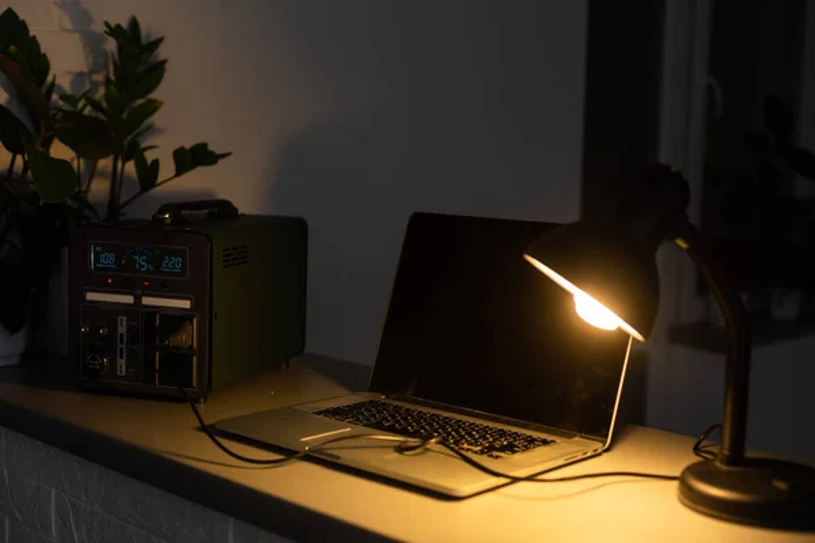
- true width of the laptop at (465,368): 0.29 meters
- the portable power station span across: 0.22 meters
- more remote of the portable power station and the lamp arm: The portable power station
